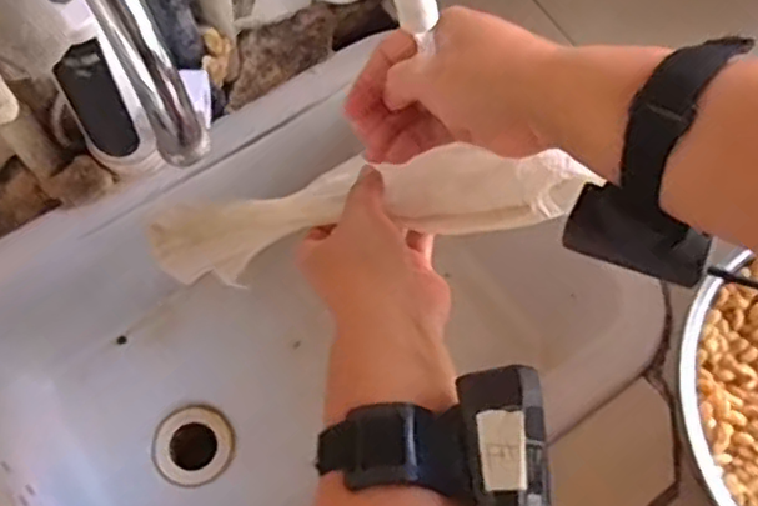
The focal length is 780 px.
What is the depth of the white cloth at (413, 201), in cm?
47.5
